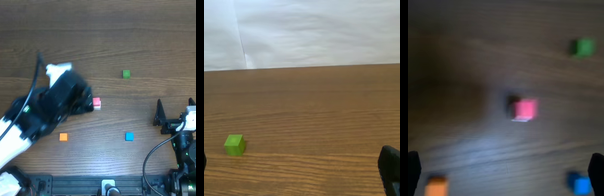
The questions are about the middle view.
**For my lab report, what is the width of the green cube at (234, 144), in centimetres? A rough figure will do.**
Best guess: 4 centimetres.

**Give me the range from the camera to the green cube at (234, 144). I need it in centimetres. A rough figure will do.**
31 centimetres or so.

